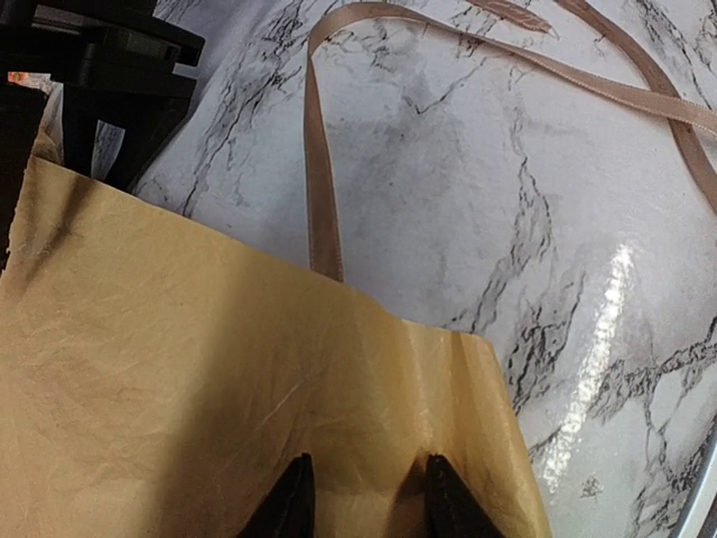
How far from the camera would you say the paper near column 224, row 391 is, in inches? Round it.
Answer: It's 4 in away.
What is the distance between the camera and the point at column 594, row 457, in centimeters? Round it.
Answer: I'd estimate 8 cm.
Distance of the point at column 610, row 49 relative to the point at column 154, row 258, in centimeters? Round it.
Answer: Best guess: 20 cm.
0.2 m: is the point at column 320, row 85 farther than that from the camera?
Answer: No
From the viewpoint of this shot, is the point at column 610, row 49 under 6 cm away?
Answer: No
